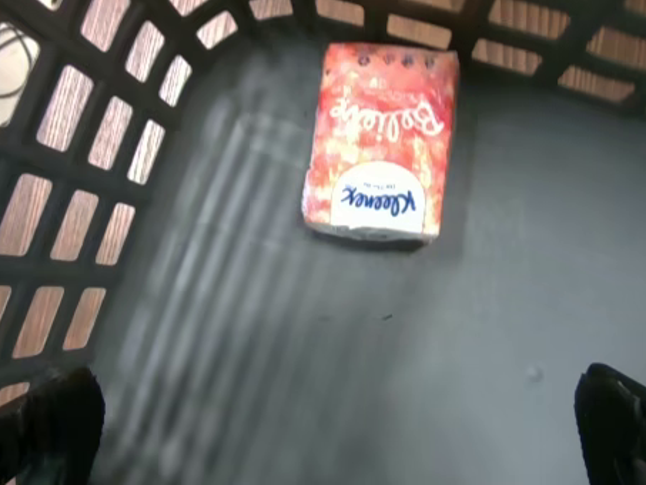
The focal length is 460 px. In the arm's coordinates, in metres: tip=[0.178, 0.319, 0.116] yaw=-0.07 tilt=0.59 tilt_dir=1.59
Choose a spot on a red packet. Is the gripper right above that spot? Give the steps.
Red packet: at (374, 190)
Going straight down, the gripper lands at: (353, 341)
Error right in the picture ≈ 0.008 m
Error up in the picture ≈ 0.059 m
Picture right, in the arm's axes = (cos(yaw), sin(yaw)) = (cos(-0.07), sin(-0.07)) = (0.998, -0.070)
Picture up, in the arm's axes = (-sin(yaw), cos(yaw)) = (0.070, 0.998)
Move = error right × picture right + error up × picture up = 0.008 × (0.998, -0.070) + 0.059 × (0.070, 0.998) = (0.012, 0.058) m
Target = tip + move = (0.178, 0.319) + (0.012, 0.058) = (0.190, 0.377) m
Distance to move = √(0.012² + 0.058²) = 0.059 m
Lined up (within 0.02 m)? 0.059 ≥ 0.02, so no
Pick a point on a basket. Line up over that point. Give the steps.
Basket: at (307, 358)
Going straight down, the gripper lands at: (353, 341)
Error right in the picture ≈ -0.020 m
Error up in the picture ≈ -0.007 m
Picture right, in the arm's axes = (cos(yaw), sin(yaw)) = (cos(-0.07), sin(-0.07)) = (0.998, -0.070)
Picture up, in the arm's axes = (-sin(yaw), cos(yaw)) = (0.070, 0.998)
Move = error right × picture right + error up × picture up = -0.020 × (0.998, -0.070) + (-0.007) × (0.070, 0.998) = (-0.020, -0.006) m
Target = tip + move = (0.178, 0.319) + (-0.020, -0.006) = (0.158, 0.313) m
Distance to move = √((-0.020)² + (-0.006)²) = 0.021 m
Lined up already (within 0.02 m)? 0.021 ≥ 0.02, so no
